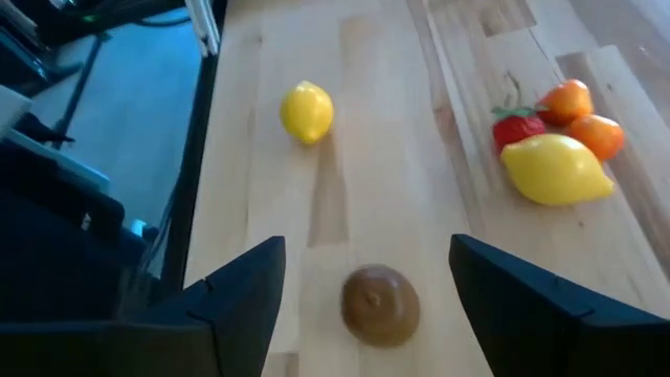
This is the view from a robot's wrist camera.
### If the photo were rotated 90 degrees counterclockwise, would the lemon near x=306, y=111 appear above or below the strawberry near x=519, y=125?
below

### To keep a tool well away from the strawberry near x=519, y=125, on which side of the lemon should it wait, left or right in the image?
left

